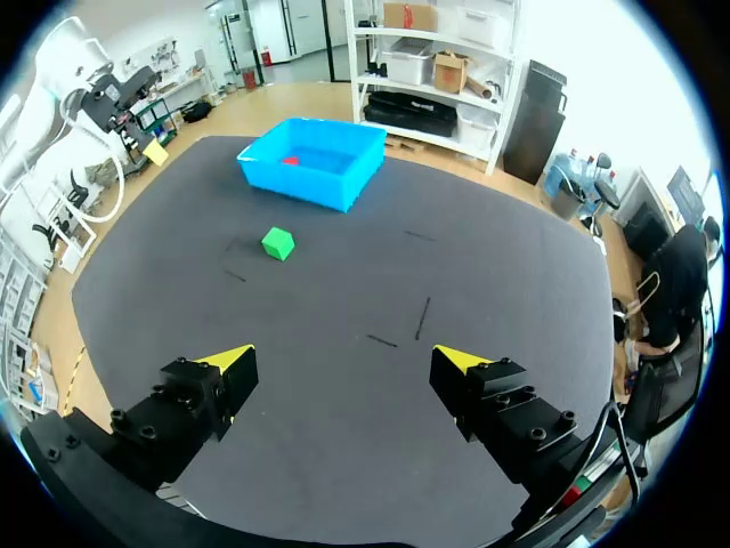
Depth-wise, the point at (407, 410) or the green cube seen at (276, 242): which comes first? the point at (407, 410)
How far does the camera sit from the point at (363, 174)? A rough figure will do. about 36 cm
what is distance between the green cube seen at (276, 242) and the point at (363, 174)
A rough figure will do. about 17 cm
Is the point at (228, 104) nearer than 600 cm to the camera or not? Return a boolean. true
